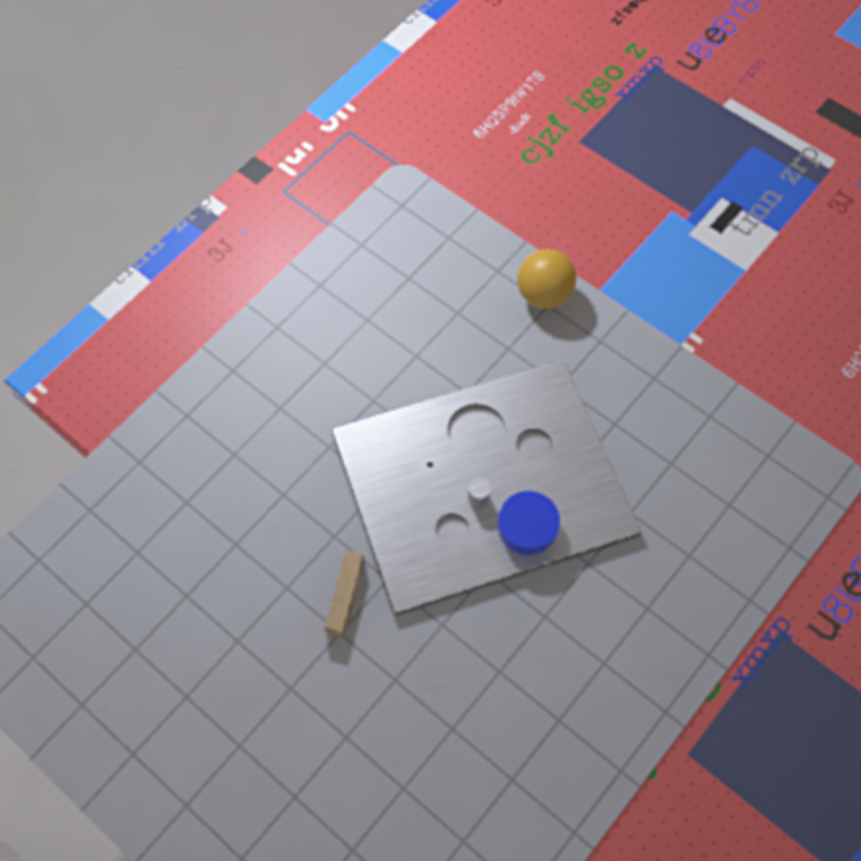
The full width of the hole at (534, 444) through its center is 0.025 m.
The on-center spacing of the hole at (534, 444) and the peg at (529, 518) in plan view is 0.061 m.
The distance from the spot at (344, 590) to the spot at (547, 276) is 0.264 m.
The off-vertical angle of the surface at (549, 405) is 90°.
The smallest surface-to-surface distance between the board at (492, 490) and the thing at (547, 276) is 0.039 m.
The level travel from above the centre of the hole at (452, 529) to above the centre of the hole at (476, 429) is 0.076 m.
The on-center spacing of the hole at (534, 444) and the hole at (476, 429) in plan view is 0.041 m.
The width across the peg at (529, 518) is 0.040 m.
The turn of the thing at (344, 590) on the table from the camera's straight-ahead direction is 12°.
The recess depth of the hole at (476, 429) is 0.005 m.
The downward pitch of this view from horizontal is 65°.
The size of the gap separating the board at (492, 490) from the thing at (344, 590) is 0.007 m.
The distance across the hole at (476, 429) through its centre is 0.041 m.
